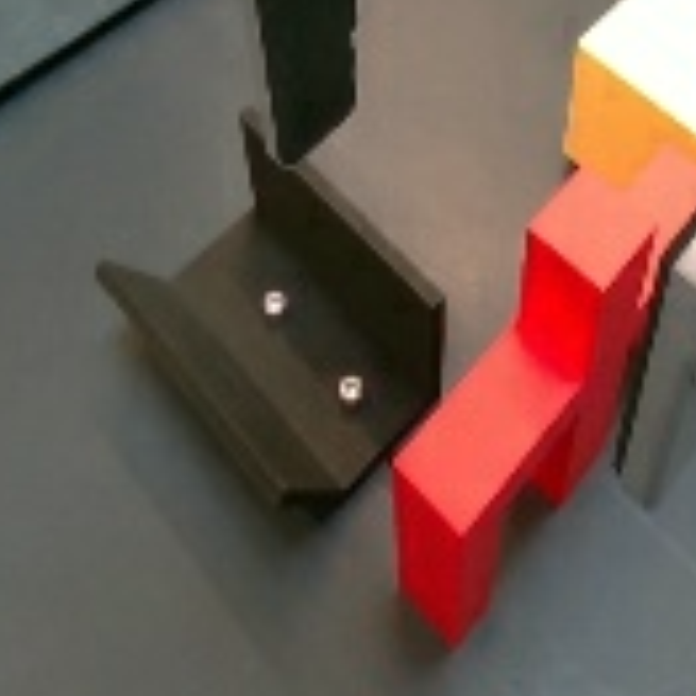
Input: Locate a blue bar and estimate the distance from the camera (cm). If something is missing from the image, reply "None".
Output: None
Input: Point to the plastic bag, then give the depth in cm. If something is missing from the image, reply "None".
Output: None
Input: At which pixel can you see the fixture, and how far away, in cm? If something is missing from the image, reply "None".
Output: <278, 342>, 37 cm
